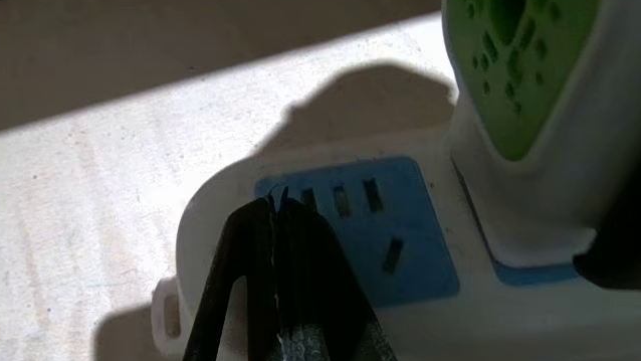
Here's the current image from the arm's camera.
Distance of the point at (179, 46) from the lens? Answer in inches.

Estimated at 9.5 inches.

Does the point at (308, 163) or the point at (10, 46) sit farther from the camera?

The point at (10, 46) is the farther one.

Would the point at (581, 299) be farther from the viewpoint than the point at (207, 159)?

No.

